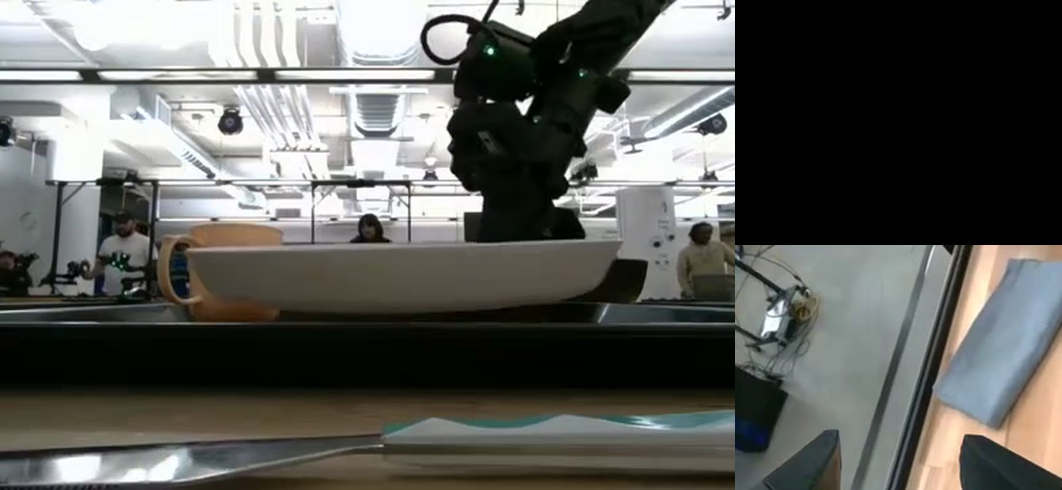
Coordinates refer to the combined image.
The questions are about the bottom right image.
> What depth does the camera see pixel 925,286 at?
Around 2.33 m.
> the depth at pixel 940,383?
0.57 m.
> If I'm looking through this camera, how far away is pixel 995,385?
Around 0.51 m.
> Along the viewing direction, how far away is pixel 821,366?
Approximately 2.72 m.
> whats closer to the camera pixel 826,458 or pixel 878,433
Pixel 826,458 is the nearer one.
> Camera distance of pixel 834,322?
Looks like 2.88 m.
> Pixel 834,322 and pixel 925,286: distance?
Roughly 0.84 m in a straight line.
